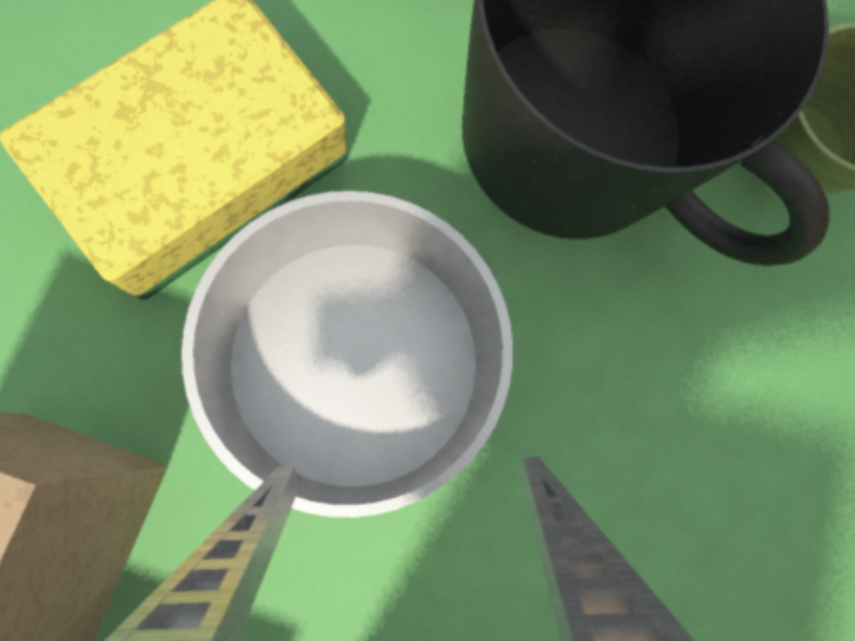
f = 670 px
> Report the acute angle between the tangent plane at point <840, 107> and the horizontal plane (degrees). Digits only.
69
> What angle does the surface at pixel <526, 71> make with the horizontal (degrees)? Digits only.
0
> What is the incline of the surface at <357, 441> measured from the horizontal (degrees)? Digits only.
0
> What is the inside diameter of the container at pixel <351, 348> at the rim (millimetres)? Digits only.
84
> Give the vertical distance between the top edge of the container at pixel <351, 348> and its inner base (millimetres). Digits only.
37
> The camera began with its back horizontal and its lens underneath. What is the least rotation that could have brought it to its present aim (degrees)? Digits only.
11
